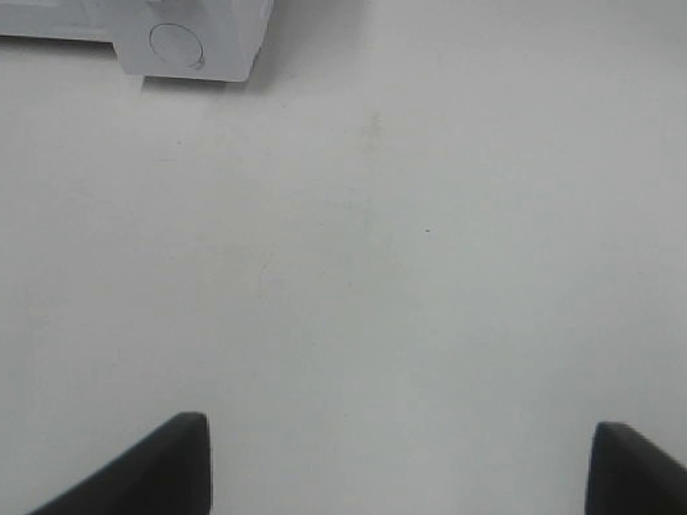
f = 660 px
Which way to the round button @ [174, 42] from the tool tip, left or right?
1) right 2) left
2)
Along the approach axis only, how far from the fingertips to the round button @ [174, 42]?
1) 38.3cm 2) 17.5cm
1)
Homework: in the wrist camera image, how far above or below the gripper axis is the round button @ [174, 42]?
1) 7.0cm down 2) 7.0cm up
2)
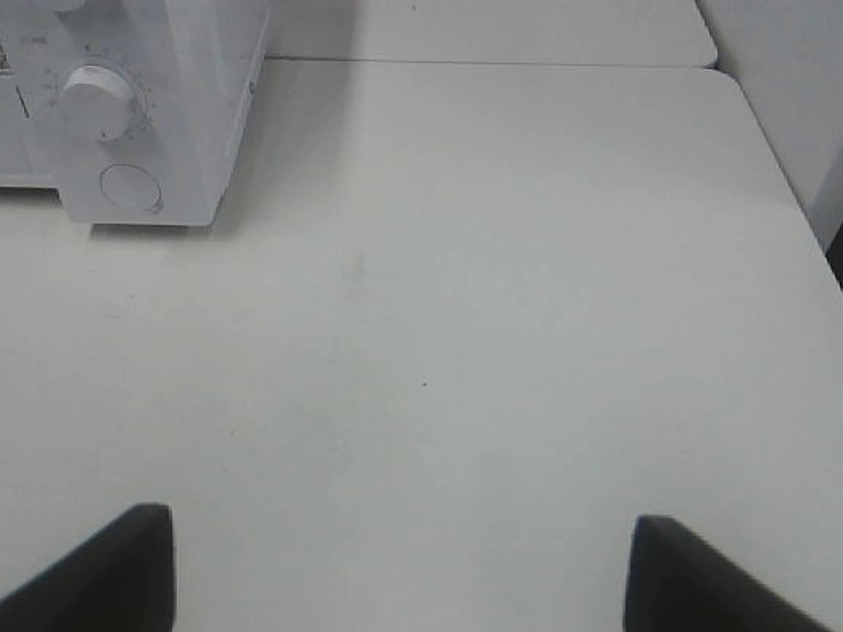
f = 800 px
Which way to the round button @ [98, 103] from the tool tip, left or right?
1) right 2) left
2)
Along the approach axis only, how far from the fingertips to the round button @ [98, 103]?
1) 15.1cm 2) 35.1cm 3) 23.0cm 4) 53.5cm
2)
Homework: in the wrist camera image, how far above or below the gripper axis is the round button @ [98, 103]?
1) 4.5cm up 2) 4.5cm down
1)
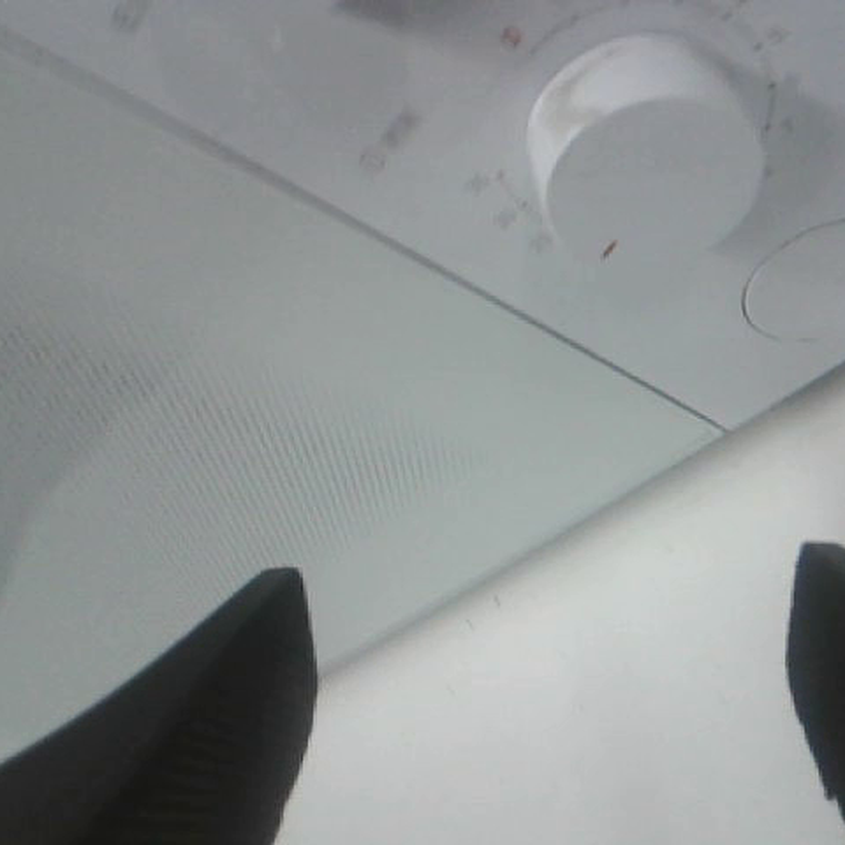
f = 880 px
Which way to the round button @ [831, 282] from the tool tip, left or right?
1) left 2) right
2)
Along the approach axis only, how far from the fingertips to the round button @ [831, 282]?
1) 7.7cm 2) 4.7cm
1)
Homework: in the wrist camera image, how far above or below the gripper axis is the round button @ [831, 282]?
1) 2.8cm down 2) 2.8cm up
2)
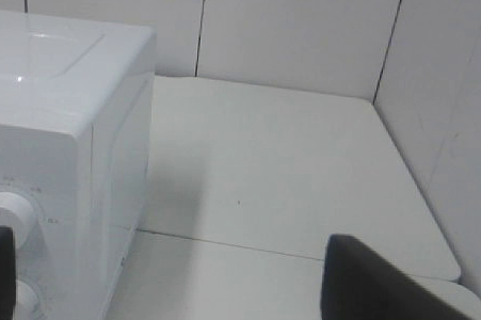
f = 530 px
Which way to the round button @ [5, 209] from the tool tip, left or right?
1) right 2) left
2)
Along the approach axis only, how far from the fingertips to the round button @ [5, 209]?
1) 44.5cm 2) 21.1cm 3) 94.1cm 4) 10.0cm
2)
